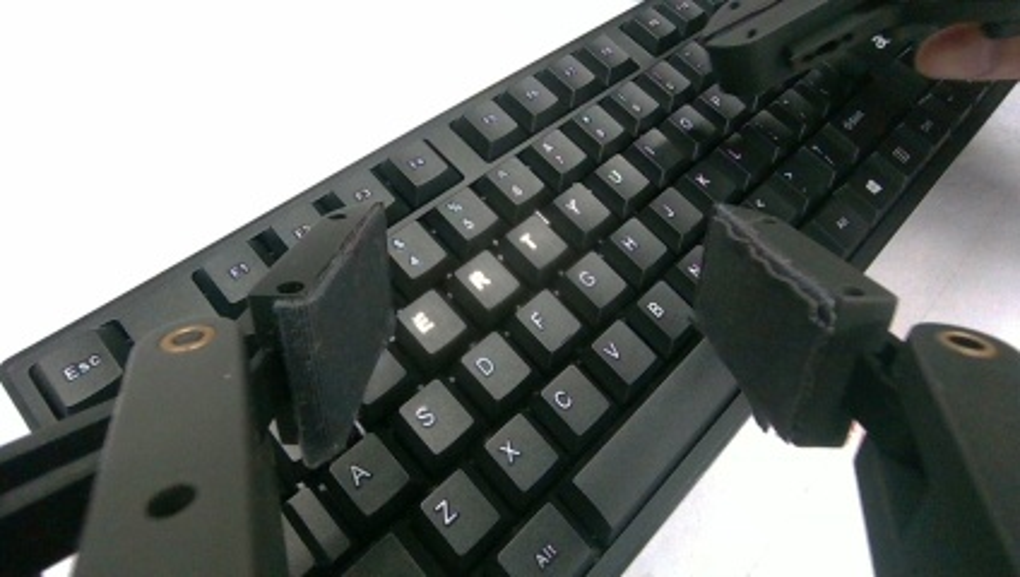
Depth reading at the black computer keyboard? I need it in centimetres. 12.9 centimeters.
